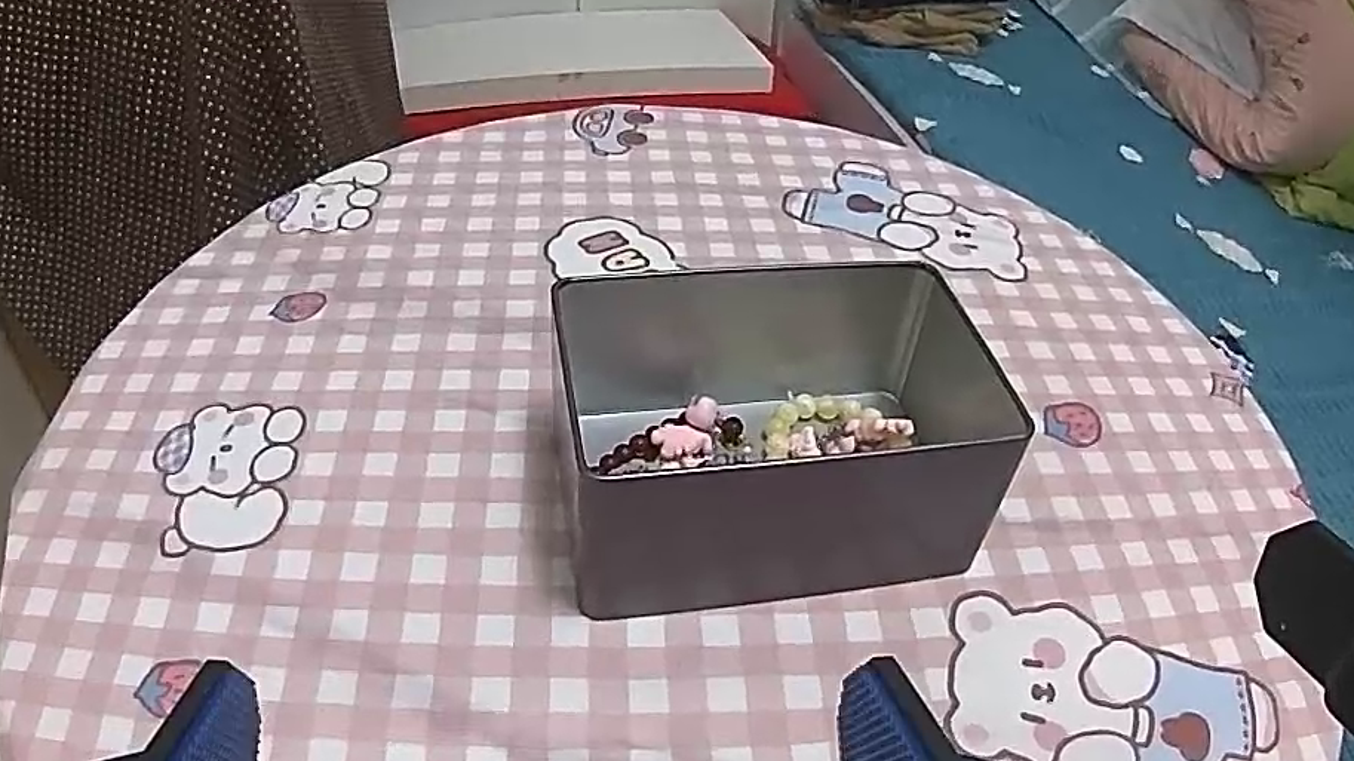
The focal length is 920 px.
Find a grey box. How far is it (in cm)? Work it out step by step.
Pixel: (877, 333)
Edge pixels: (783, 267), (811, 595)
Apparent size = sqrt((811 - 783)**2 + (595 - 267)**2) = 329 px
Physical size ~ 11.5 cm
Distance from the camera = focal length * physical size / apparent size = 920 * 11.5 / 329 = 32.2 cm
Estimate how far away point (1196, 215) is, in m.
1.031
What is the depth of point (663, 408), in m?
0.353
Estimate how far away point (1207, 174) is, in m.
1.124
